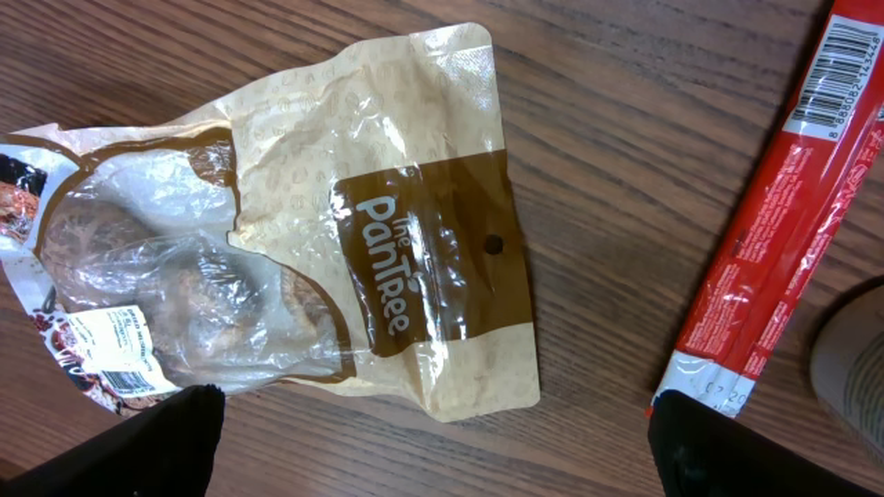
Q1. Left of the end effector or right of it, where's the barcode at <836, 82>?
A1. Right

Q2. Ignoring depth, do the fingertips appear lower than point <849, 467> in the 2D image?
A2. No

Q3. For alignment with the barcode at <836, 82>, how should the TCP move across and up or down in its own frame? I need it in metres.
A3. Right by 0.117 m / up by 0.061 m

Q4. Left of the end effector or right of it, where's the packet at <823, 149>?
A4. Right

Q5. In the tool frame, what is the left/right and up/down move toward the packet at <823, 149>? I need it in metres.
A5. Right by 0.118 m / up by 0.042 m

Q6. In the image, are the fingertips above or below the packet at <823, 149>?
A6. Below

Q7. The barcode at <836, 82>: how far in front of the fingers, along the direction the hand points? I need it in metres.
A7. 0.068 m

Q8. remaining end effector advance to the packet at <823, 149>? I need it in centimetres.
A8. 6.5 cm

